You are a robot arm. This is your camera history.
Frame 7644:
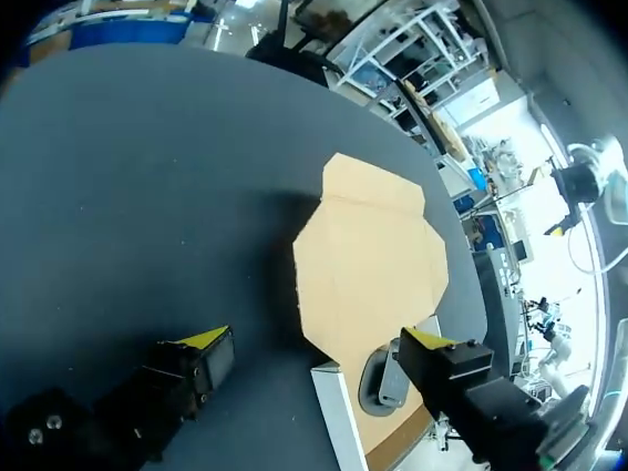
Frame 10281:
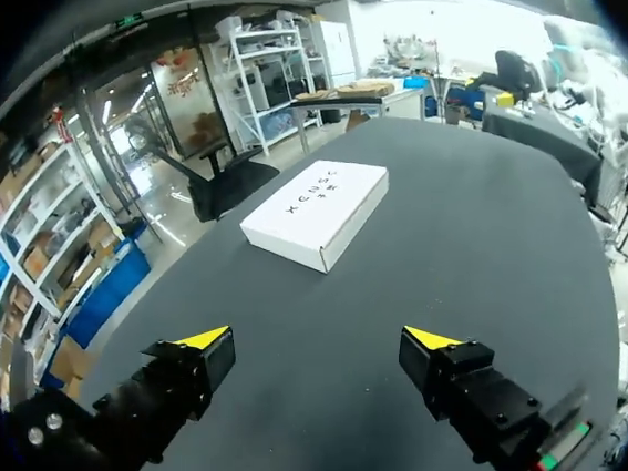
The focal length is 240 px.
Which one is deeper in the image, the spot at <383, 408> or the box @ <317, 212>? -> box @ <317, 212>
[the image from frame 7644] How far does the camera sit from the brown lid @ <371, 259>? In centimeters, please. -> 21.6
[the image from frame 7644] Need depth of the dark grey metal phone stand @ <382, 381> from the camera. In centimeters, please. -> 21.3
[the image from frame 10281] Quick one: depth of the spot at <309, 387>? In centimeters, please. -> 17.9
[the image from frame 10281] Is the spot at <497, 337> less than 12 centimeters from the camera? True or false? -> False
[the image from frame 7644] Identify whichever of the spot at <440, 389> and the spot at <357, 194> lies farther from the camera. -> spot at <357, 194>
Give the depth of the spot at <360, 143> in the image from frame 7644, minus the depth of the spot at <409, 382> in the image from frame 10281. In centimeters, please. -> 26.4
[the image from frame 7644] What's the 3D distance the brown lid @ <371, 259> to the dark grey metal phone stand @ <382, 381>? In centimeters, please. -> 14.0
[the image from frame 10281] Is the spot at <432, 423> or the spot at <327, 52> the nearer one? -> spot at <432, 423>
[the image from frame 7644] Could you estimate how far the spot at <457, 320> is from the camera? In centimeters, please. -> 41.7
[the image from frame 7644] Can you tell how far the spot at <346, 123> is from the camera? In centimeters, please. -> 42.7
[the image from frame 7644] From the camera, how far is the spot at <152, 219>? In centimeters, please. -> 15.8
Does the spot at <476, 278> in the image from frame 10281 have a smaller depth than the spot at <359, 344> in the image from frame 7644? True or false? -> False
